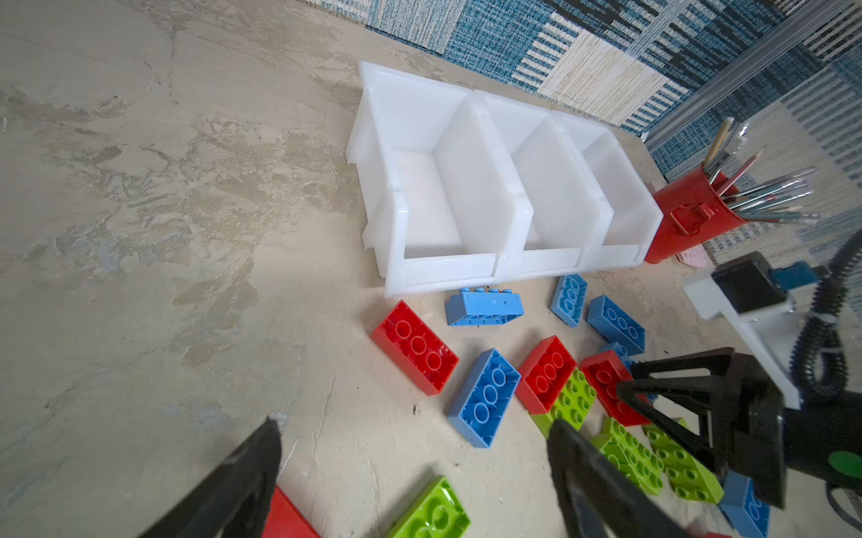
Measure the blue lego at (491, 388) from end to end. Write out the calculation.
Physical size ≈ 6.9 cm
Edge pixels: (464, 437), (507, 361)
Size in pixels = √((507 - 464)² + (437 - 361)²) = 87 px
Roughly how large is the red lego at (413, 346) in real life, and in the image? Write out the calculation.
Physical size ≈ 6.3 cm
Edge pixels: (386, 318), (446, 381)
Size in pixels = √((446 - 386)² + (381 - 318)²) = 87 px
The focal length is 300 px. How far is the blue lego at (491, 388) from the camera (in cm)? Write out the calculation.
Distance = focal length · physical size / size in pixels = 300 · 6.9 / 87 = 23.8 cm
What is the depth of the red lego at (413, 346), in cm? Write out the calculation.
Distance = focal length · physical size / size in pixels = 300 · 6.3 / 87 = 21.7 cm
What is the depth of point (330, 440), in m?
0.199
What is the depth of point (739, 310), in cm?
21.5
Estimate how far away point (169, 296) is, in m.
0.197
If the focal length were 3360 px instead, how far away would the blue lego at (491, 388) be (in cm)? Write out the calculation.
Distance = focal length · physical size / size in pixels = 3360 · 6.9 / 87 = 266.5 cm
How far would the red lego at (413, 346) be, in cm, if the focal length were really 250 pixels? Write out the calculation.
Distance = focal length · physical size / size in pixels = 250 · 6.3 / 87 = 18.1 cm
